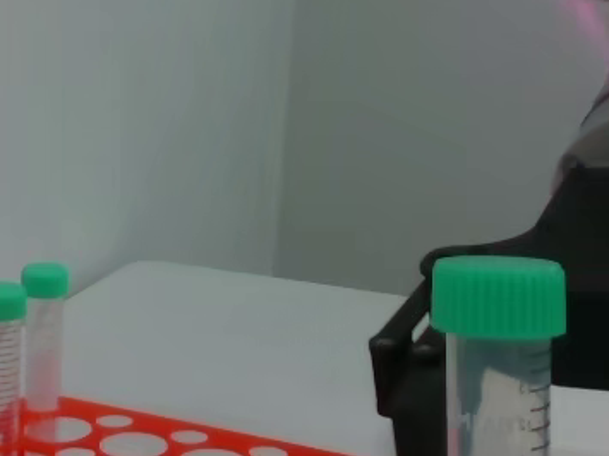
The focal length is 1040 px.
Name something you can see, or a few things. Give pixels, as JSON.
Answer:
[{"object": "tube", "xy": [496, 443]}]

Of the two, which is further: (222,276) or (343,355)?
(222,276)

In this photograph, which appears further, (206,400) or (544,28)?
(544,28)

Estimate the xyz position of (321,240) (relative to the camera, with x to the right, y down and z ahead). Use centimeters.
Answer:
(2.1, 1.6, 126.6)

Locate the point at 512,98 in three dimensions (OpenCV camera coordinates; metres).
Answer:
(0.231, -0.145, 1.180)

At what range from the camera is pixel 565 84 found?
1164 mm

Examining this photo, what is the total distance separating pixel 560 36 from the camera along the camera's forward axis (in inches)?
45.45

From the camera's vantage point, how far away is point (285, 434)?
1.865ft

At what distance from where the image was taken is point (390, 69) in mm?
1203

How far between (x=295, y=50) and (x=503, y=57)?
0.236m

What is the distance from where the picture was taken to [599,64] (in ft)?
3.778

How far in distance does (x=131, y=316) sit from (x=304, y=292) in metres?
0.142

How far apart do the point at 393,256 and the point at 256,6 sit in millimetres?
356

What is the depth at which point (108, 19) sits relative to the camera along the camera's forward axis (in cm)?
75.4

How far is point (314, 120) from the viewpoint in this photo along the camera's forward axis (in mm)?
1235

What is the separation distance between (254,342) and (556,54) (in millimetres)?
620

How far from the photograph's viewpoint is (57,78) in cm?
69.5

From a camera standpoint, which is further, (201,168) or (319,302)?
(201,168)
